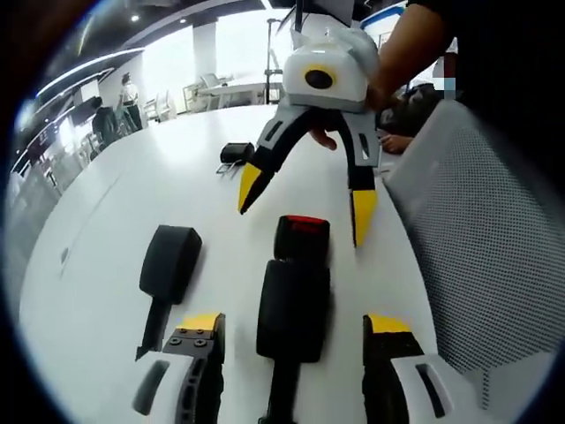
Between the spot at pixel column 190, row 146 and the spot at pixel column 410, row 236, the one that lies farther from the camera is the spot at pixel column 190, row 146.
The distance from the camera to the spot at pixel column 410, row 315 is 13 cm.
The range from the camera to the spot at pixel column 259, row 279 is 16 cm.
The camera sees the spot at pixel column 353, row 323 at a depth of 14 cm.
